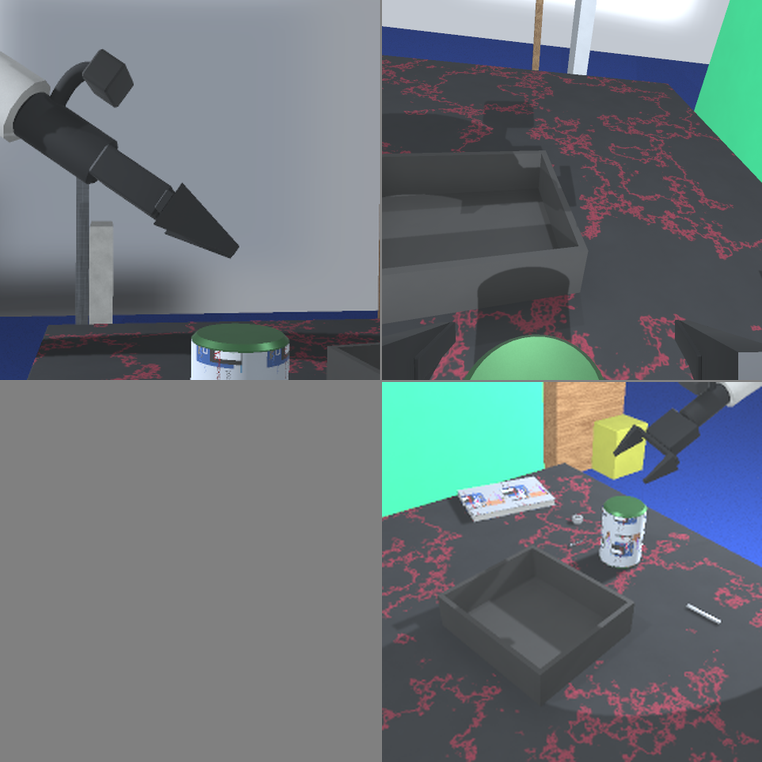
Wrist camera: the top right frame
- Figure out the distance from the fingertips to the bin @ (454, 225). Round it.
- 32 cm
